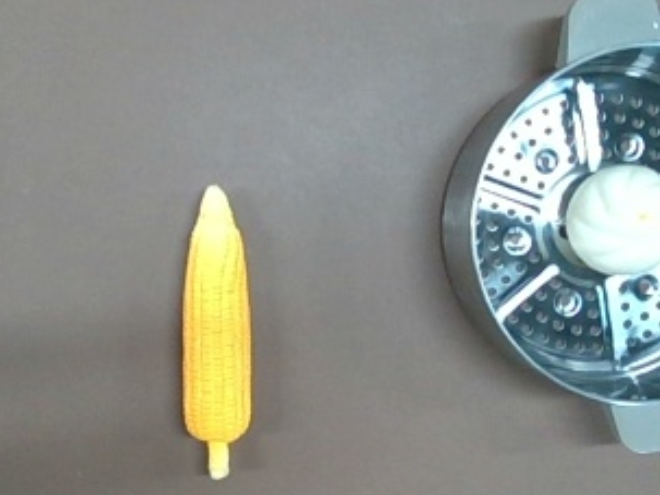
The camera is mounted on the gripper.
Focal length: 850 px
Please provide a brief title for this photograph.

Tabletop Still Life from Above

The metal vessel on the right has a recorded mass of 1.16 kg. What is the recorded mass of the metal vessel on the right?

The recorded mass of the metal vessel is 1.16 kg.

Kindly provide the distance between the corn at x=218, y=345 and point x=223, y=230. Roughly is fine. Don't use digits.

eight centimetres

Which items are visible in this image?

The image shows an ear of yellow corn and a metal steamer pot with grey handles holding a round, pale object, all on a brownish-grey surface.

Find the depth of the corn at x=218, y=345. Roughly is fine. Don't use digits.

fifty-eight centimetres

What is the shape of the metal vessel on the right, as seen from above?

The metal vessel appears circular, although part of it lies outside the frame.

